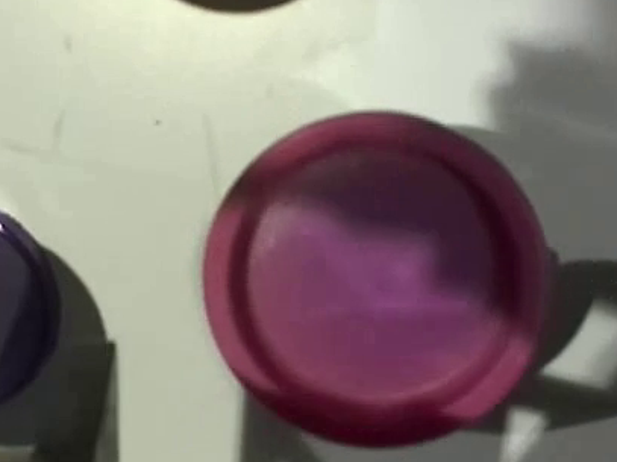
Out of the spot at pixel (238, 365) and the spot at pixel (76, 85), which one is the farther away? The spot at pixel (76, 85)
Of the pink-lidded cup at (379, 276) and the spot at pixel (181, 335), which sits deeper in the scene? The spot at pixel (181, 335)
quick check: the spot at pixel (291, 211) or the spot at pixel (497, 97) closer to cam? The spot at pixel (291, 211)
